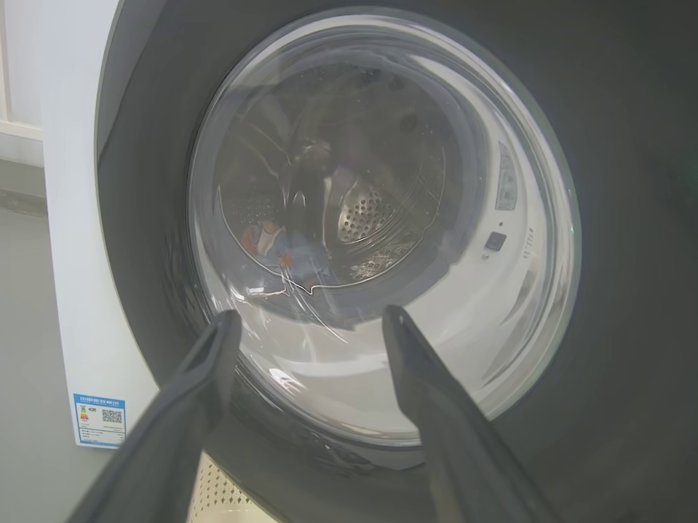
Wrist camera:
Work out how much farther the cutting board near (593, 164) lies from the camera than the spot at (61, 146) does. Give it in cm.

Not found.

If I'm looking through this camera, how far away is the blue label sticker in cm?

44.6 centimeters.

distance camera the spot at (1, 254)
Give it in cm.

76.5 centimeters.

